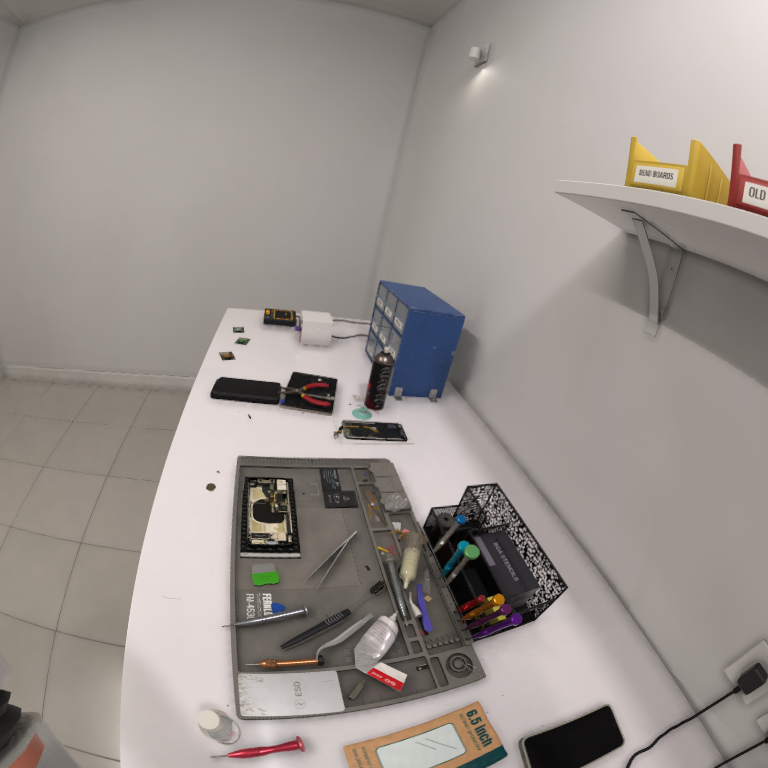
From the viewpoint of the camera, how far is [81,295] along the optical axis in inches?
61.68

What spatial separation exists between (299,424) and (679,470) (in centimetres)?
73.0

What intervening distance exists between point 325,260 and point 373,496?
1634 mm

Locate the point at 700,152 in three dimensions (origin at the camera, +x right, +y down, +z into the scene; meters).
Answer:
(0.351, -0.257, 0.221)

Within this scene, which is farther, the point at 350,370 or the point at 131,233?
the point at 131,233

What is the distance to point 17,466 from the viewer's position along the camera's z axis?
106.8 centimetres

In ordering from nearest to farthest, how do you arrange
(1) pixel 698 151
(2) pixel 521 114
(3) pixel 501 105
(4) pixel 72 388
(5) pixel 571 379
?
1. (1) pixel 698 151
2. (5) pixel 571 379
3. (2) pixel 521 114
4. (3) pixel 501 105
5. (4) pixel 72 388

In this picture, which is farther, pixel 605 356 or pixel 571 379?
pixel 571 379

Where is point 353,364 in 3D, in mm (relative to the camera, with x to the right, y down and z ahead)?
(-94, -60, 1091)

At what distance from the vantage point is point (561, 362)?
0.681 meters

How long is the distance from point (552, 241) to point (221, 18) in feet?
6.887

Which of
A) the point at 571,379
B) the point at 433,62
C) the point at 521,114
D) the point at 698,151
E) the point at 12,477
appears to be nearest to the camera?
the point at 698,151

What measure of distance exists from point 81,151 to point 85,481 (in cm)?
178.3

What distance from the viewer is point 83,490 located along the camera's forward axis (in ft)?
3.790

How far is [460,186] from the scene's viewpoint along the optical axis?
1.097 meters

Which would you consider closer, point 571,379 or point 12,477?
point 571,379

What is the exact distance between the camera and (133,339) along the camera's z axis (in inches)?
71.18

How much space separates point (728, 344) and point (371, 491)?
63.5cm

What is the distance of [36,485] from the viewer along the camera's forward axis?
1.047 metres

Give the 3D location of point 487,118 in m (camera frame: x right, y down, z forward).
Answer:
(0.342, -0.877, 0.915)

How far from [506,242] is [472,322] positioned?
0.261m

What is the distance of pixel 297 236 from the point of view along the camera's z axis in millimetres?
1822

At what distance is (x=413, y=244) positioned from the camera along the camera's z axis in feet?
4.873
